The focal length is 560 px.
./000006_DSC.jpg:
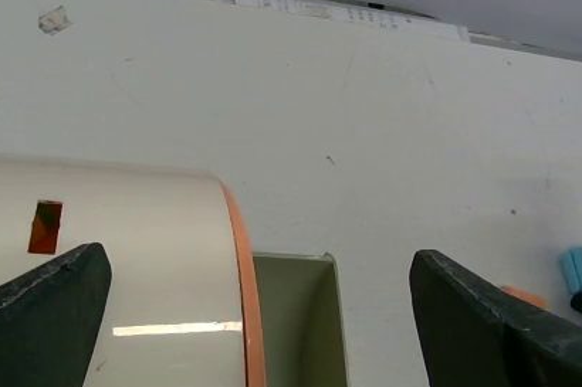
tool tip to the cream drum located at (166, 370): 0.04 metres.
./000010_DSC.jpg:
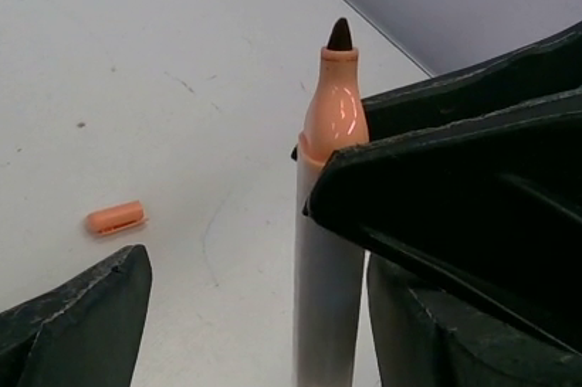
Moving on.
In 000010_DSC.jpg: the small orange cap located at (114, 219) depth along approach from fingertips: 0.17 metres.
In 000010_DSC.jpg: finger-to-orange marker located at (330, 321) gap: 0.03 metres.
